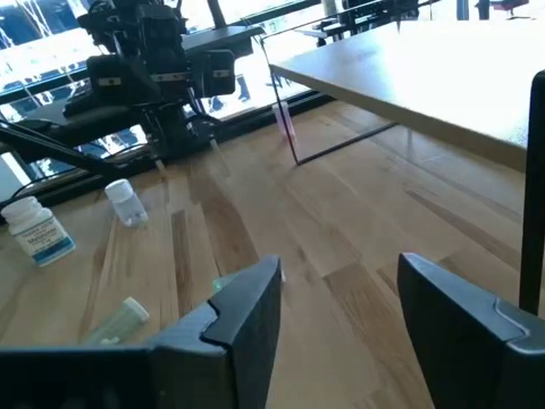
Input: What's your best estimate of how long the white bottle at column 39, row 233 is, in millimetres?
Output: 86 mm
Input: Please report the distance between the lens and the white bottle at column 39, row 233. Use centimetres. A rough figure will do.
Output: 46 cm
